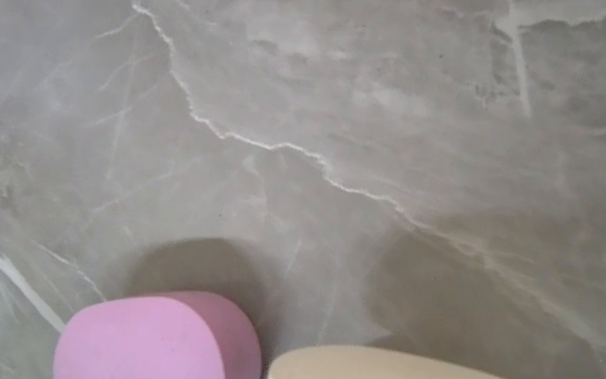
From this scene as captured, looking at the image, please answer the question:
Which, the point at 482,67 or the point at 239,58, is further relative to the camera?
the point at 239,58

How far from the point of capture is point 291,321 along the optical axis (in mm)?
135

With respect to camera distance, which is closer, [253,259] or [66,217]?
[253,259]

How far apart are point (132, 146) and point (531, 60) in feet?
0.415

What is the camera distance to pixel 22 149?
0.189 meters

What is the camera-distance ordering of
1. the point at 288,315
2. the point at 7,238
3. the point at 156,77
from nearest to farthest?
the point at 288,315, the point at 156,77, the point at 7,238

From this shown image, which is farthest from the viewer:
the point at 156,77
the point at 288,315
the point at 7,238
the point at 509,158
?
the point at 7,238

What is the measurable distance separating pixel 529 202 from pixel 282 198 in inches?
2.71

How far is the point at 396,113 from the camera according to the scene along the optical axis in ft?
0.415

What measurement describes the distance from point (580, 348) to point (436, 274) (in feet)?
0.125

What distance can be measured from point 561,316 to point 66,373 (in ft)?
0.447

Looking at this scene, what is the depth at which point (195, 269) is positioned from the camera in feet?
0.496

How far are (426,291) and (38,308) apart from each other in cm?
14.5

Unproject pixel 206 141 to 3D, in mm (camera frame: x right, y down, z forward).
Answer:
(-29, -13, 153)

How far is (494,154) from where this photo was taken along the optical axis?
0.114 m

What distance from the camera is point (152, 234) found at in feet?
0.524

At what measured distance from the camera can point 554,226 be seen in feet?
0.349

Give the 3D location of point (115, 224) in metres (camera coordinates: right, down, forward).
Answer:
(-0.063, 0.012, 0.167)

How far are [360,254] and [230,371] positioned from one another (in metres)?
0.045

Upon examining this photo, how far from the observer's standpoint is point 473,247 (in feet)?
0.375

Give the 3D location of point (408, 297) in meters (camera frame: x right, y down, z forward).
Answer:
(0.029, 0.028, 0.121)

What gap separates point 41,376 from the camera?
0.584ft

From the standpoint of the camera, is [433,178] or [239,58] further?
[239,58]
